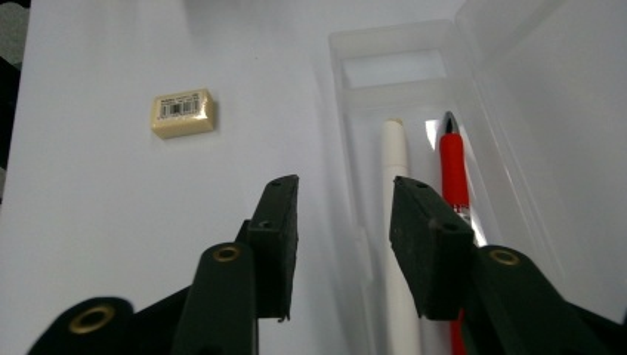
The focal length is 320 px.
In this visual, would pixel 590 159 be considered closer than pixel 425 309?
No

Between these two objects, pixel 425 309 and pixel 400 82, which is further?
pixel 400 82

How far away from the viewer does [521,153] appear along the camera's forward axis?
165 mm

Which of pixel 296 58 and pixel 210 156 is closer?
pixel 210 156

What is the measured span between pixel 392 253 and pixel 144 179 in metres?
0.139

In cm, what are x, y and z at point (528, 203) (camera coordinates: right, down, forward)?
(10.5, 1.3, 15.5)

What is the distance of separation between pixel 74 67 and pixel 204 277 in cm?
23.9

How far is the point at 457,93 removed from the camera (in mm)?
185

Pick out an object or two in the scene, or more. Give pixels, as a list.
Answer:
- clear plastic pencil case (518, 111)
- white pen (395, 170)

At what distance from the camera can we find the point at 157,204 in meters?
0.173

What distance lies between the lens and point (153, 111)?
0.183 meters

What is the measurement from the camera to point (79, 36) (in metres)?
0.236

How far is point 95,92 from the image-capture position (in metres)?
0.211

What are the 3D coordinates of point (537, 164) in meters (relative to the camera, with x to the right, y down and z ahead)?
(0.114, -0.006, 0.162)

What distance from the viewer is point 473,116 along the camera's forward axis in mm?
178

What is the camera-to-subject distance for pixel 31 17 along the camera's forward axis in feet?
0.822

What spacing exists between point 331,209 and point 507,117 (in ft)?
0.356

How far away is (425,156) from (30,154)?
0.764 feet
